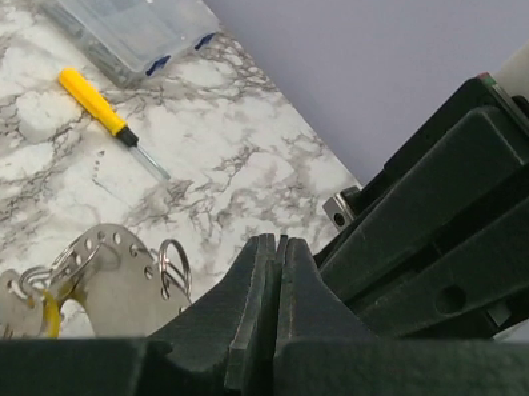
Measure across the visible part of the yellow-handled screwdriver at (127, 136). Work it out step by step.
Physical size ≈ 14.7 cm
Endpoints: (62, 71), (169, 178)
Size in pixels = √((169 - 62)² + (178 - 71)²) = 151 px
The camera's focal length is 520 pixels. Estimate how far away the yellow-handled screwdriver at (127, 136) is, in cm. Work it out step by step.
Distance = focal length · physical size / size in pixels = 520 · 14.7 / 151 = 50.6 cm
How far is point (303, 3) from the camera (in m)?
0.78
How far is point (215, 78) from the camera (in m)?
0.71
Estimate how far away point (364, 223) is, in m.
0.17
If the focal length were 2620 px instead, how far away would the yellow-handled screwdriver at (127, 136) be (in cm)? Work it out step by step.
Distance = focal length · physical size / size in pixels = 2620 · 14.7 / 151 = 255.1 cm
